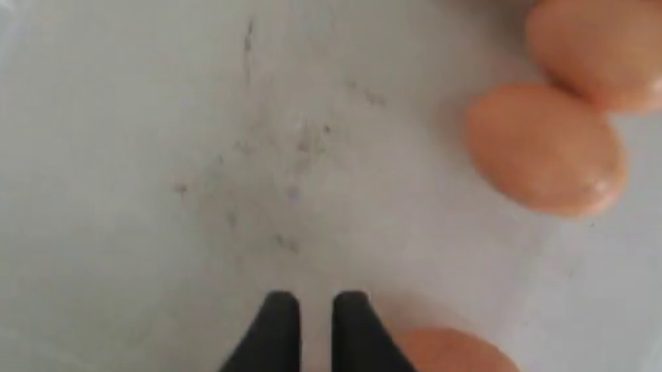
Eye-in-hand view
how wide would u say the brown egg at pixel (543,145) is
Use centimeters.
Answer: 4.0
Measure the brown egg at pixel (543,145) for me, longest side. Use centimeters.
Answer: 5.6
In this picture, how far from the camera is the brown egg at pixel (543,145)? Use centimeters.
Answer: 21.3
